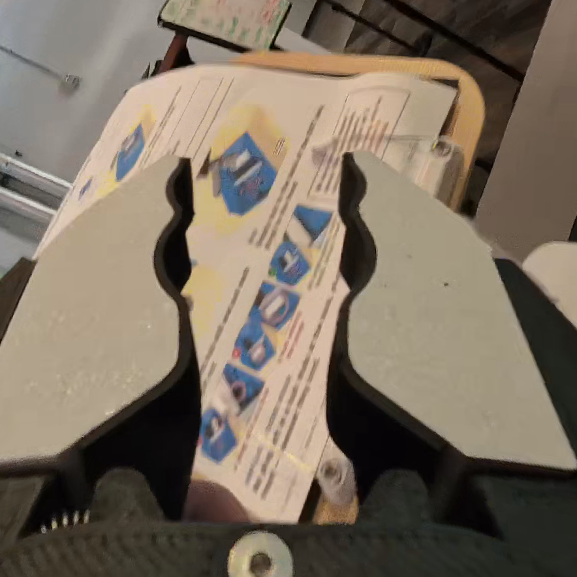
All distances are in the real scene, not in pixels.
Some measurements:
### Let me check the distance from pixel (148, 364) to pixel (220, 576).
3.0 cm.

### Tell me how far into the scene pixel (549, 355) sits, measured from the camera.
7.9 cm.

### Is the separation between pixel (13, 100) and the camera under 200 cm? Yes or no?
No.

